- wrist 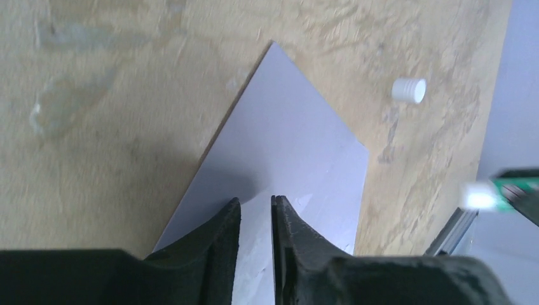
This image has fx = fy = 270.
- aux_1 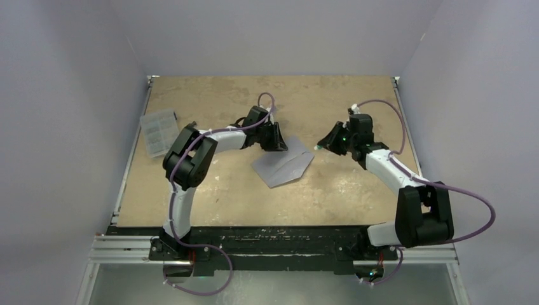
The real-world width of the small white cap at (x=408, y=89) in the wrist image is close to 2.7 cm.
